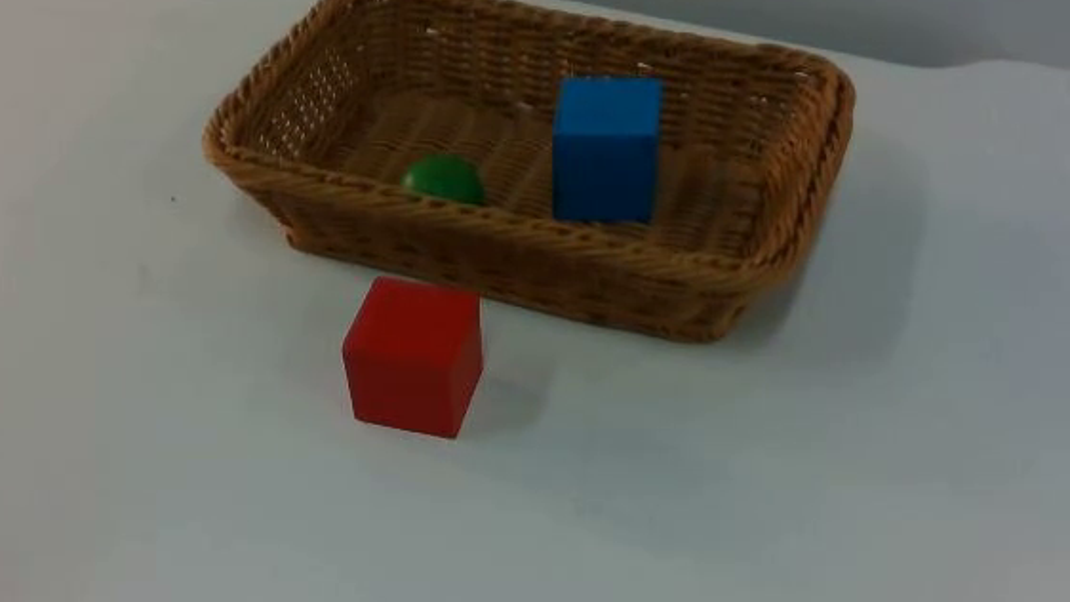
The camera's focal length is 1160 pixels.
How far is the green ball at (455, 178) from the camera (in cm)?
55.6
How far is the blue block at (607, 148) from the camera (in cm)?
55.9
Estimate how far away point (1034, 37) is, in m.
0.68
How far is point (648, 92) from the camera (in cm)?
57.0
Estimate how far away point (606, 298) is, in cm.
53.6
